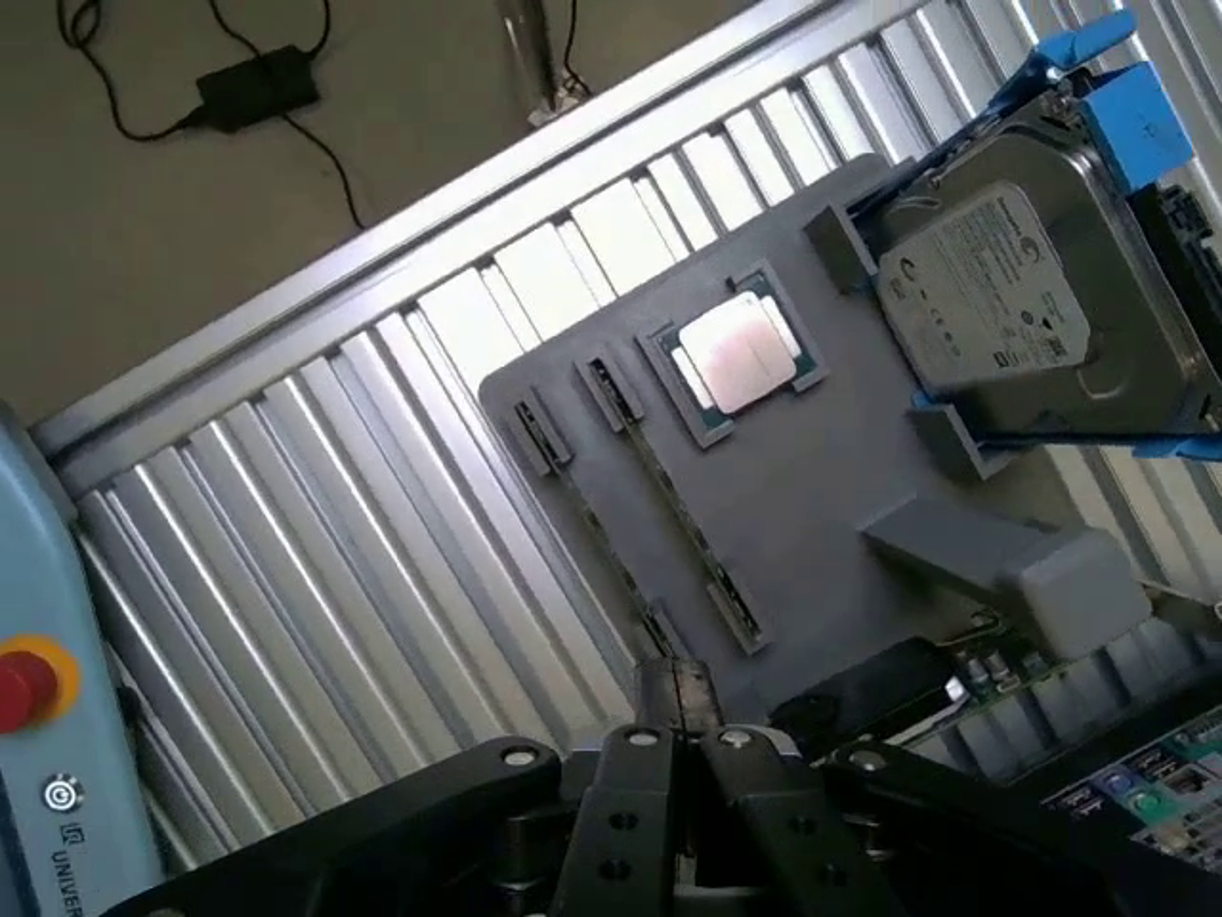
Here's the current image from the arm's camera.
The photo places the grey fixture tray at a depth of 334 millimeters.
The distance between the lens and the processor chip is 316 millimeters.
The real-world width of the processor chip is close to 49 millimeters.
